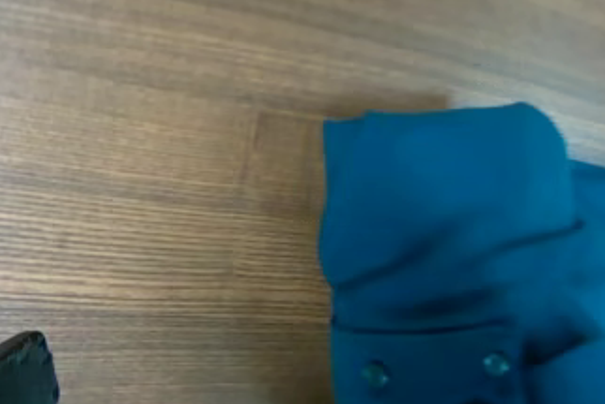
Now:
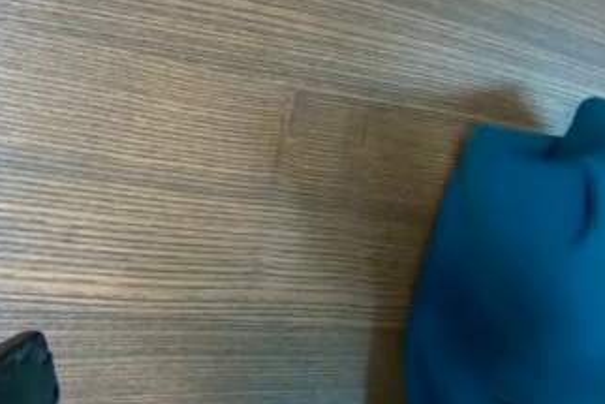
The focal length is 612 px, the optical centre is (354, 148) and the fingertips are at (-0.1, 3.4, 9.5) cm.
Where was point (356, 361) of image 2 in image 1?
[321, 356]
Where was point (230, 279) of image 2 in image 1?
[205, 279]
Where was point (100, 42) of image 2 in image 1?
[88, 74]
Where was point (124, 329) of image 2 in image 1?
[111, 325]
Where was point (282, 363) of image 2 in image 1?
[255, 357]
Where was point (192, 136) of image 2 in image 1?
[168, 153]
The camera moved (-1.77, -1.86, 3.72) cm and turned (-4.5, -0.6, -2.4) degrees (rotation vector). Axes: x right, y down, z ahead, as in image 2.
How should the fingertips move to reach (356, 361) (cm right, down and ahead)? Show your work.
Same point in image 1: (321, 356)
Lens distortion: small
With the camera's turn undone = (321, 356) rotated by (4.5, 0.6, 2.4) degrees = (321, 302)
Shift in y = 302 - 361 = -59 px
Pixels from centre = 302 - 148 = 154 px
Depth = (focal length · move down - pixels from centre · move ahead) / shift = (612 · (-1.86) - 154 · 3.72) / (-59) = (-1138.32 - 572.88) / (-59) = -1711.2 / (-59) = 29.0 cm
Right of the camera = (x - centre x) · depth / focal length = (356 - 354) · 29.0 / 612 = 0.1 cm
Down from the camera = (y - centre y) · depth / focal length = (361 - 148) · 29.0 / 612 = 10.1 cm
Offset = (right, down, depth) - fingertips = (0.1, 10.1, 29.0) - (-0.1, 3.4, 9.5) = (0.2, 6.7, 19.5) cm
Between the fingers? no
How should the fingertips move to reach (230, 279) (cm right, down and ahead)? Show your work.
Same point in image 1: (205, 279)
Lens distortion: small
With the camera's turn undone = (205, 279) rotated by (4.5, 0.6, 2.4) degrees = (209, 223)
Shift in y = 223 - 279 = -56 px
Pixels from centre = 223 - 148 = 75 px
Depth = (focal length · move down - pixels from centre · move ahead) / shift = (612 · (-1.86) - 75 · 3.72) / (-56) = (-1138.32 - 279) / (-56) = -1417.32 / (-56) = 25.3 cm
Right of the camera = (x - centre x) · depth / focal length = (230 - 354) · 25.3 / 612 = -5.1 cm
Down from the camera = (y - centre y) · depth / focal length = (279 - 148) · 25.3 / 612 = 5.4 cm
Offset = (right, down, depth) - fingertips = (-5.1, 5.4, 25.3) - (-0.1, 3.4, 9.5) = (-5.0, 2.0, 15.8) cm
Between the fingers? no
